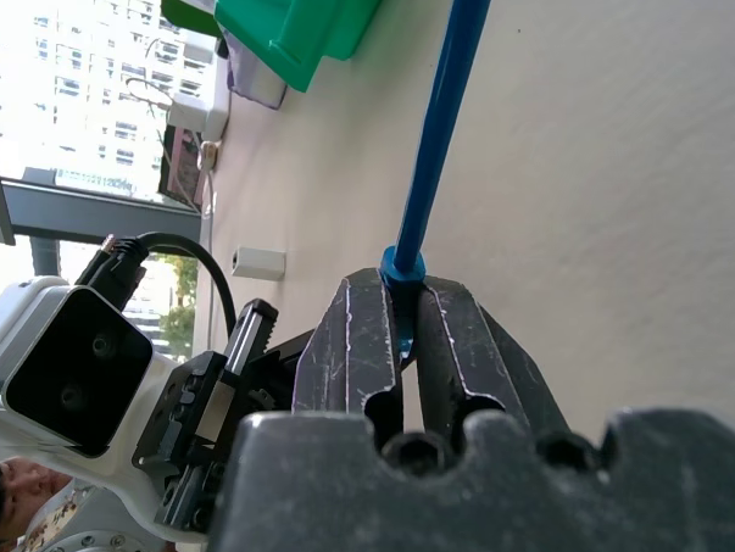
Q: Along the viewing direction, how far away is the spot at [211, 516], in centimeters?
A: 15.5 cm
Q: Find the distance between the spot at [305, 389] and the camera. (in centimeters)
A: 6.4 cm
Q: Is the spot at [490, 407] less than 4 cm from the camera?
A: No
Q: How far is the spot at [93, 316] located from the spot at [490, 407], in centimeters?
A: 14.2 cm
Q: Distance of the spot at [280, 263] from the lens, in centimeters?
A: 36.1 cm
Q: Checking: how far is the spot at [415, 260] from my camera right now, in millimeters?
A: 93 mm
